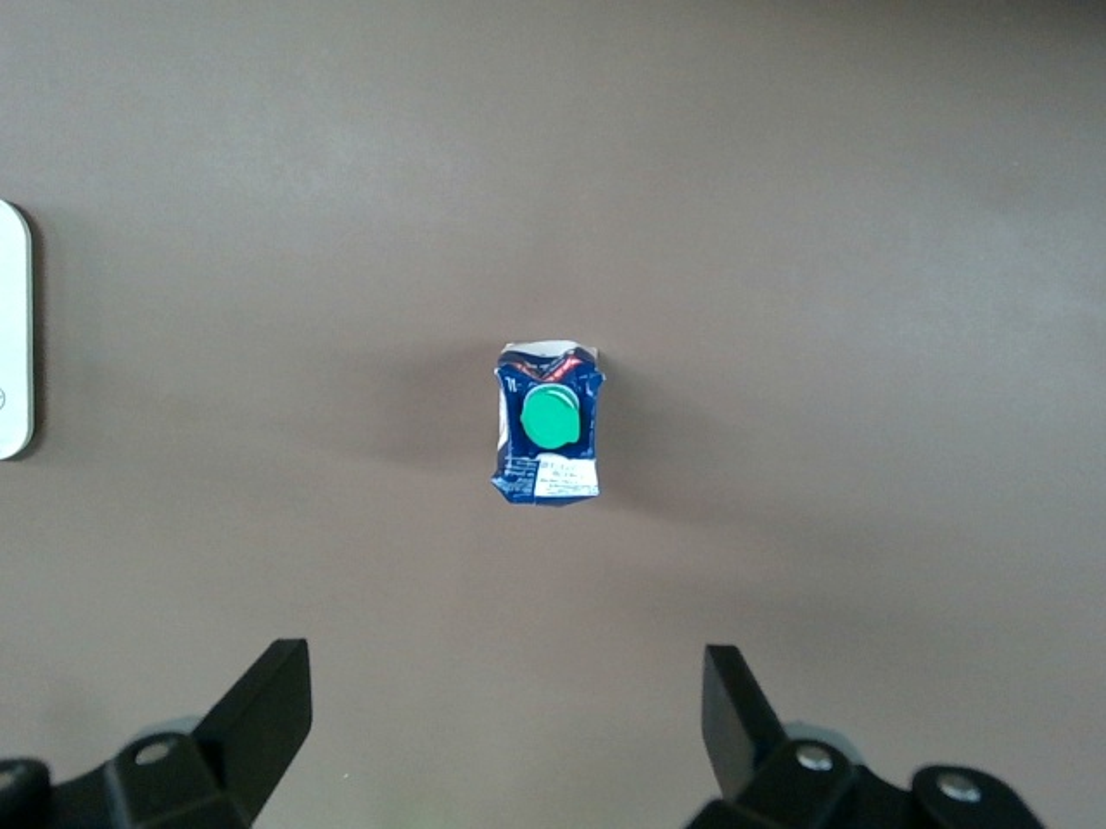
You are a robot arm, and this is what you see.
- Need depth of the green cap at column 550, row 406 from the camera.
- Roughly 35.6 centimetres.
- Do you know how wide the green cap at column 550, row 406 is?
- Roughly 3.2 centimetres.
